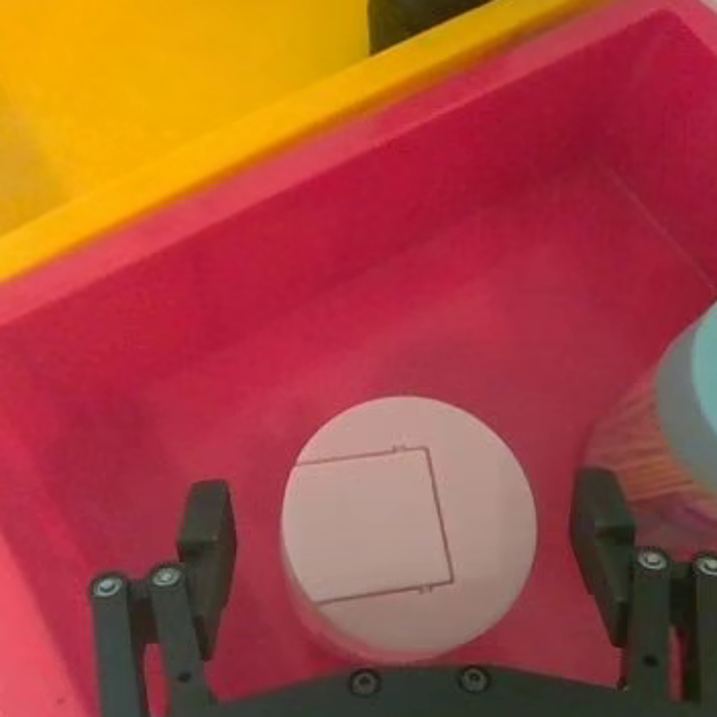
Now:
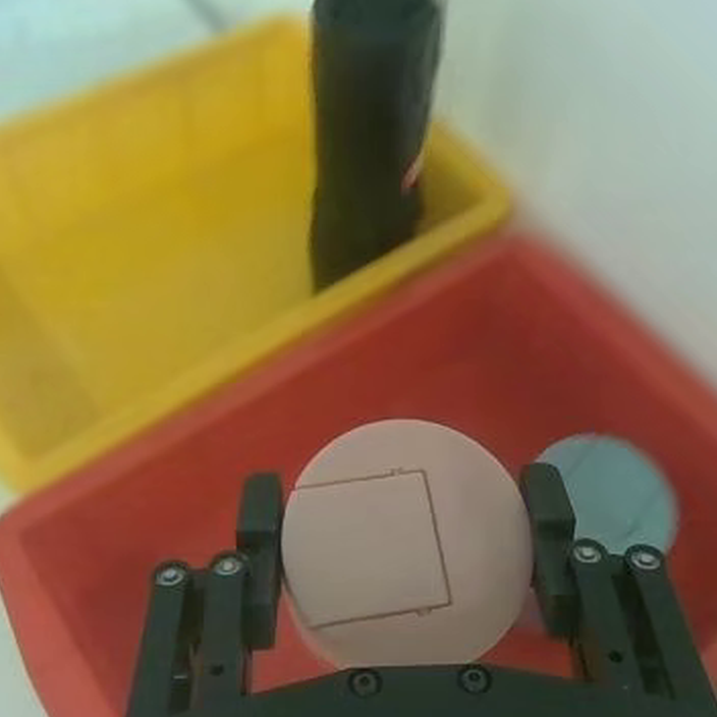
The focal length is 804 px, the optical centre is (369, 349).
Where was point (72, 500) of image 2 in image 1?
[6, 319]
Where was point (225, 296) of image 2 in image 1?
[249, 65]
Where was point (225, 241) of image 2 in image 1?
out of view
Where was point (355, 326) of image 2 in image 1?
[434, 100]
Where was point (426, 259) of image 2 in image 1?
[543, 12]
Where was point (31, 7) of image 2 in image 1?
out of view
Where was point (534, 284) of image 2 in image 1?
[694, 62]
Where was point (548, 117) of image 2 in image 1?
out of view
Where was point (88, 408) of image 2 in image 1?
[60, 200]
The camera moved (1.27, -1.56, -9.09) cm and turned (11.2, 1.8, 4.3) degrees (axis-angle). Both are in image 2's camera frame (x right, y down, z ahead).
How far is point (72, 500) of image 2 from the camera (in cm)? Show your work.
Same point in image 1: (6, 319)
Lens distortion: small
With the camera's turn undone = (6, 319) rotated by (-11.2, -1.8, -4.3) degrees = (-26, 507)
Disparity in x = -26 − 72 = -98 px
Pixels from centre = -26 − 369 = -395 px
Depth = (focal length × move right − pixels from centre × move ahead) / disparity = (804 × 1.27 − (-395) × (-9.09)) / (-98) = (1021.08 − 3590.55) / (-98) = -2569.47 / (-98) = 26.2 cm
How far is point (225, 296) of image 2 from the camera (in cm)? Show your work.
Same point in image 1: (249, 65)
Lens distortion: small
With the camera's turn undone = (249, 65) rotated by (-11.2, -1.8, -4.3) degrees = (215, 241)
Disparity in y = 241 − 296 = -55 px
Pixels from centre = 241 − 349 = -108 px
Depth = (focal length × move down − pixels from centre × move ahead) / disparity = (804 × (-1.56) − (-108) × (-9.09)) / (-55) = (-1254.24 − 981.72) / (-55) = -2235.96 / (-55) = 40.7 cm
